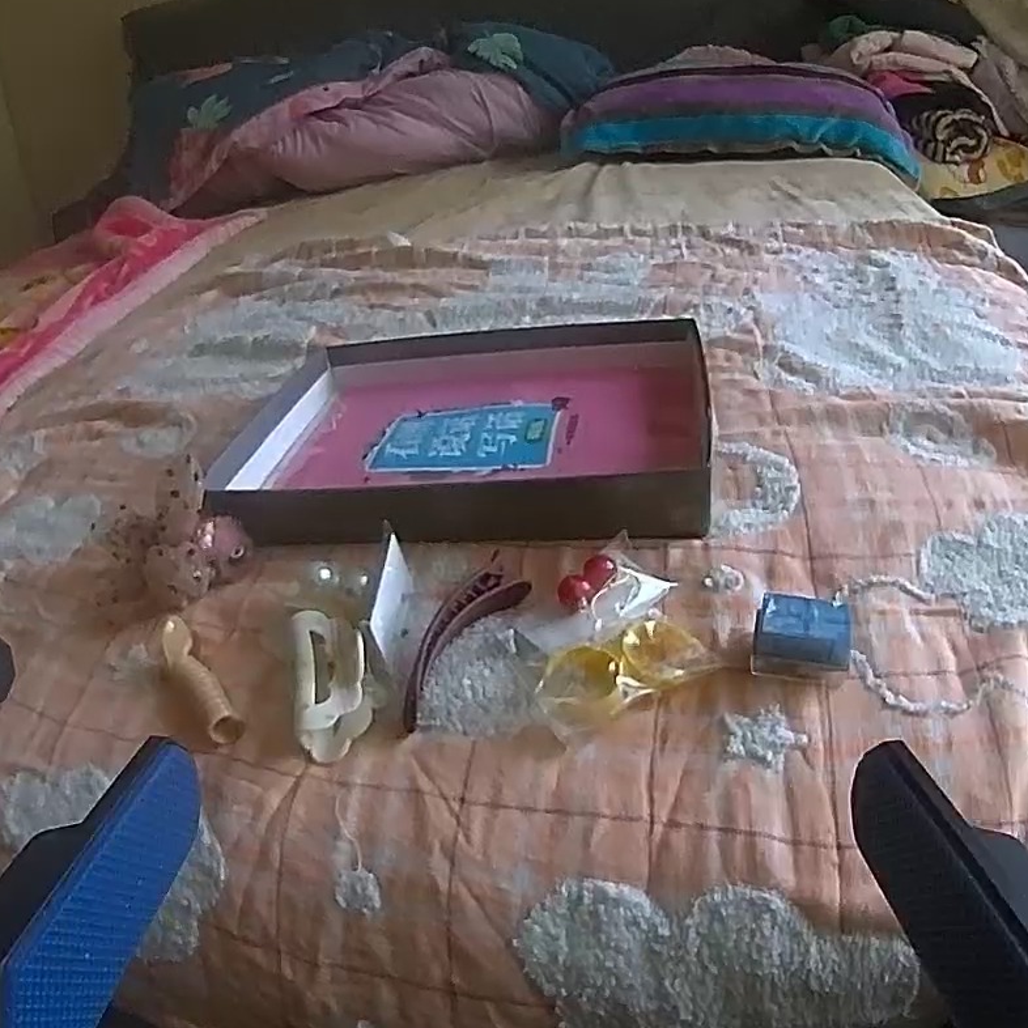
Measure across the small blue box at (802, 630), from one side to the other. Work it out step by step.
Physical span ~ 3.5 cm
Edges: (800, 676), (805, 596)
Span in the image = sqrt((805 - 800)**2 + (676 - 596)**2) = 80 px
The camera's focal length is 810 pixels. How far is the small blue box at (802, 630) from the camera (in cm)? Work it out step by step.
Distance from the camera = focal length * physical span / span in the image = 810 * 3.5 / 80 = 35.4 cm
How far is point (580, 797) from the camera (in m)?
0.308
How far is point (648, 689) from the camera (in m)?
0.340
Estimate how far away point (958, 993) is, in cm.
7.6
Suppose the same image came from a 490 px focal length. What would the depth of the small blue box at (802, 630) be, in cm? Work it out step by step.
Distance from the camera = focal length * physical span / span in the image = 490 * 3.5 / 80 = 21.4 cm
